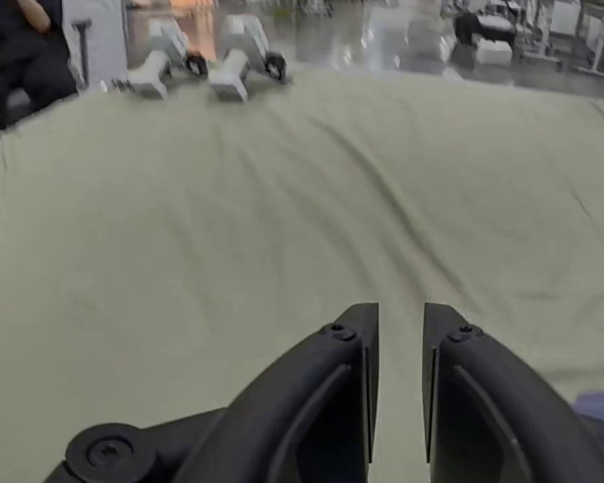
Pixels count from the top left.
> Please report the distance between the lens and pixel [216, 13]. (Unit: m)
~5.195 m.
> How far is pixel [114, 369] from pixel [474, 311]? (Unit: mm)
~319 mm.
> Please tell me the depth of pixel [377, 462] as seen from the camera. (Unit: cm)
~23.6 cm.
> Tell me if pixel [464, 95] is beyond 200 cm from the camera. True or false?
False.
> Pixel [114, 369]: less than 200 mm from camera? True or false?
False.
